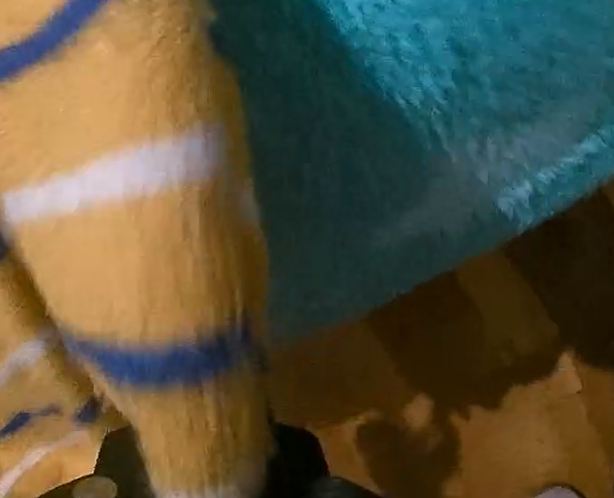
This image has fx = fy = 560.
Find the real distance, not the image one, between the point at (506, 428) and the point at (460, 490). Report lengths in m. Roughly is fine.
=> Around 0.13 metres.
Find the real distance, not the image one, between the point at (499, 473) and the point at (141, 301). Report lengths in m. Roughly is fine.
=> Around 0.86 metres.
Find the real distance, not the image one, between the point at (318, 415) and the point at (191, 117). Report lengths in m. Roughly is fine.
=> Around 0.95 metres.
Work out whether the point at (141, 301) or the point at (506, 428) is the more distant one.
=> My answer is the point at (506, 428).
Guess how far the point at (191, 117) is from the lens. Report lengths in m. Roughly is fine.
=> It's roughly 0.06 metres from the lens.
what depth is the point at (499, 473) at
Report lengths in m. Roughly is fine.
=> The point at (499, 473) sits about 0.78 metres away.
Estimate how far from the lens the point at (460, 490) is. Report lengths in m. Roughly is fine.
=> 0.82 metres or so.
does the point at (414, 51) sit closer to the lens than the point at (318, 415) does
Return a boolean.
=> true
